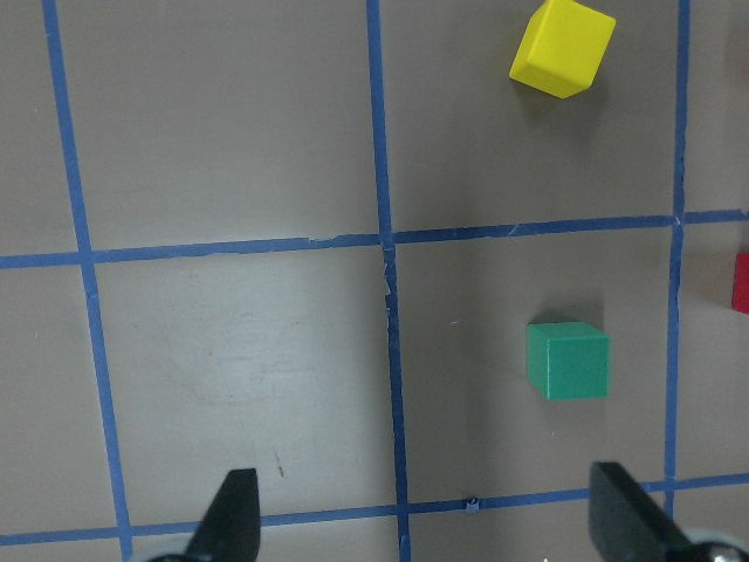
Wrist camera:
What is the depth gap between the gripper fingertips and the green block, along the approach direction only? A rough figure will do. Around 0.25 m to go.
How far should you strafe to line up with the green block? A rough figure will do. From here, 0.13 m right.
